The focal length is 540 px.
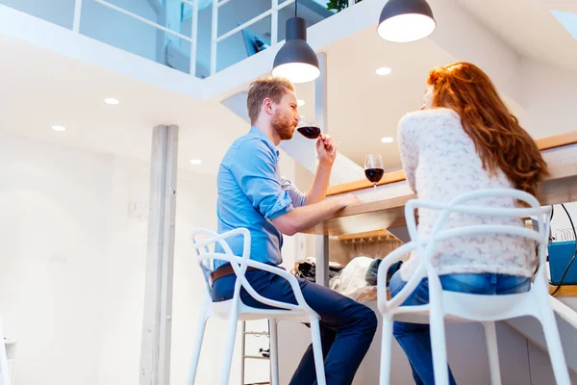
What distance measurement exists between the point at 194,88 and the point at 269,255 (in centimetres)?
308

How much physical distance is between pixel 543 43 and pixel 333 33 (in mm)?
1777

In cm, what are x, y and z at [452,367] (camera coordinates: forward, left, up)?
(199, -60, -64)

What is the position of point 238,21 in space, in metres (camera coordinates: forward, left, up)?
(6.29, 0.57, 1.98)

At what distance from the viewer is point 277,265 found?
64.1 inches

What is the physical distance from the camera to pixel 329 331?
1654mm

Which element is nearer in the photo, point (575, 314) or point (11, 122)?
point (575, 314)

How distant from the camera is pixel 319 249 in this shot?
7.70 feet

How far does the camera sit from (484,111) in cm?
131

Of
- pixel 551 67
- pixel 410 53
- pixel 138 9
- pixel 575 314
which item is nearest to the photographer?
pixel 575 314

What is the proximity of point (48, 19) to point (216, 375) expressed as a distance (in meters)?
3.99

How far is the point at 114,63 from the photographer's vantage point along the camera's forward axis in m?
3.91

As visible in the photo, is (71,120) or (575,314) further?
(71,120)

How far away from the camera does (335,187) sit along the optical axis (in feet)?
7.59

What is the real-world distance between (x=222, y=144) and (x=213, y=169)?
893 mm

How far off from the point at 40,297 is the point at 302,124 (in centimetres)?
399

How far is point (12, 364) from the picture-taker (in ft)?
13.6

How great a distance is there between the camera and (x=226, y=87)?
4.24 m

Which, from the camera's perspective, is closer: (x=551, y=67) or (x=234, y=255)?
(x=234, y=255)

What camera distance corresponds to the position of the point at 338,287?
98.6 inches

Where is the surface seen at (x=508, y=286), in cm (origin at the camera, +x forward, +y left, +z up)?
(116, -47, -20)

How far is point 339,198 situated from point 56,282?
4.26 m

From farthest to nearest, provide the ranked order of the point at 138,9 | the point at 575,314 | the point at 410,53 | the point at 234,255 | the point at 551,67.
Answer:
the point at 138,9 → the point at 551,67 → the point at 410,53 → the point at 575,314 → the point at 234,255
